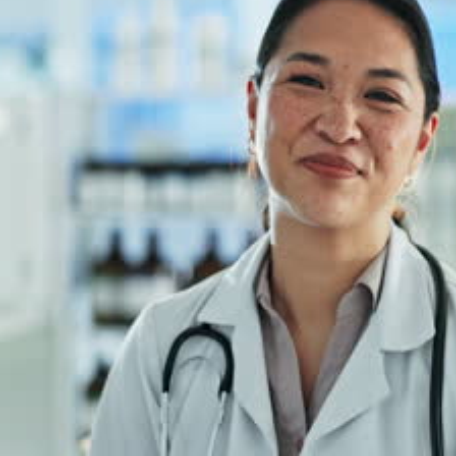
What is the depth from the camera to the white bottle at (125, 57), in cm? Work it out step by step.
Edges: (126, 11), (125, 95)
Real span across the line of sight ≈ 24.6 cm
Span in the image = sqrt((126 - 125)^2 + (95 - 11)^2) = 84 px
Focal length ≈ 1150 px
Depth = focal length * real span / span in the image = 1150 * 24.6 / 84 = 336.8 cm
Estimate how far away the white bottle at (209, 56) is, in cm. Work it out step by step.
Edges: (211, 14), (210, 89)
Real span across the line of sight ≈ 21.6 cm
Span in the image = sqrt((211 - 210)^2 + (89 - 14)^2) = 75 px
Depth = focal length * real span / span in the image = 1150 * 21.6 / 75 = 331.2 cm
